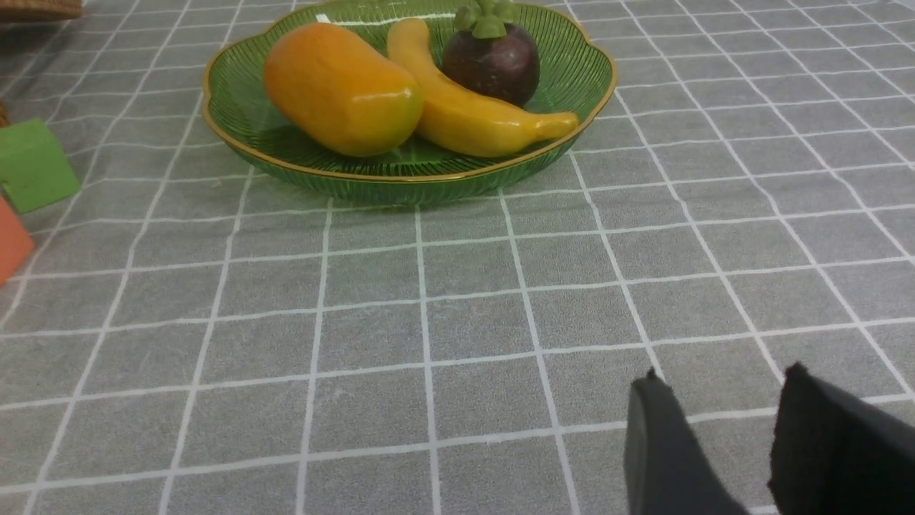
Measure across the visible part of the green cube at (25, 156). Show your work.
Real size: about 4.6 cm
Edges: (11, 126), (49, 203)
Size in pixels = sqrt((49 - 11)^2 + (203 - 126)^2) = 86 px
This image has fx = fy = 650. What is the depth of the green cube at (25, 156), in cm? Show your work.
Distance = focal length * real size / size in pixels = 650 * 4.6 / 86 = 34.8 cm
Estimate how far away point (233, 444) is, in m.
0.255
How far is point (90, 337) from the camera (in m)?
0.298
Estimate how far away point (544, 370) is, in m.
0.277
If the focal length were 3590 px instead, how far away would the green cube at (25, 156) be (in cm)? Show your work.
Distance = focal length * real size / size in pixels = 3590 * 4.6 / 86 = 192.0 cm
